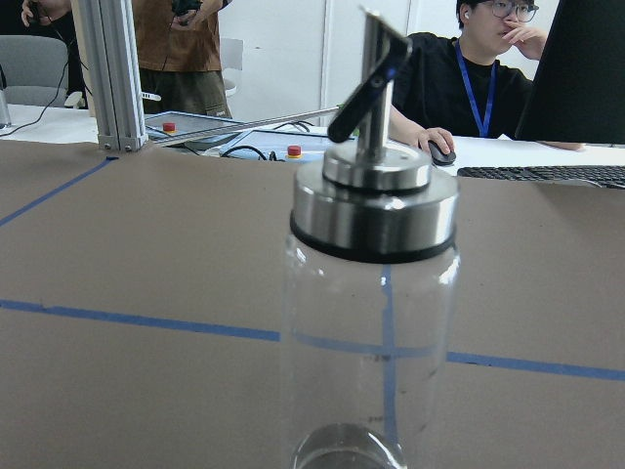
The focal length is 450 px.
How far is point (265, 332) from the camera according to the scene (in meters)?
0.327

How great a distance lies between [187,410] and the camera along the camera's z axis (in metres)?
0.261

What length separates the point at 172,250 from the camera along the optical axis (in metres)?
0.429

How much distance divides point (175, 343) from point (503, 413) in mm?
216

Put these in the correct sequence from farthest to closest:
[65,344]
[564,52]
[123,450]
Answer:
[564,52] > [65,344] > [123,450]

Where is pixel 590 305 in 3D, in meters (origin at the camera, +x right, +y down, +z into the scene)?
(0.232, 0.061, 0.378)

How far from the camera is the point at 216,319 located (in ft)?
1.108

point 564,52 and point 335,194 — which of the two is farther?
point 564,52

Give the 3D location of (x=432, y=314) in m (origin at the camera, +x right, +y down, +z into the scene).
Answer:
(0.035, 0.024, 0.132)

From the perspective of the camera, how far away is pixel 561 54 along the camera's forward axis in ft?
2.210

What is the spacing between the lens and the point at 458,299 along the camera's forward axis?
1.235 ft

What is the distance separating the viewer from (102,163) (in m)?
0.639

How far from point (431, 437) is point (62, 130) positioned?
1.248 metres

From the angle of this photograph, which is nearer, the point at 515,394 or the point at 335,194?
the point at 335,194

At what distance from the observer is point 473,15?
1267mm

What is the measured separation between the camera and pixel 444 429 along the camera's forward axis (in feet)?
0.845

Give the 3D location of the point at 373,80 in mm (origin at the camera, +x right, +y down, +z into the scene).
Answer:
(16, -40, 120)

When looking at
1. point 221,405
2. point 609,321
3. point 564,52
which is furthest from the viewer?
point 564,52

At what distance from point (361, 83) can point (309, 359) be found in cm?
8.5

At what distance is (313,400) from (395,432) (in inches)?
1.11

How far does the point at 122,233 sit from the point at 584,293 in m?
0.437

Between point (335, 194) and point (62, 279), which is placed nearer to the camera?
point (335, 194)

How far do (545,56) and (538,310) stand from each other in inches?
18.89
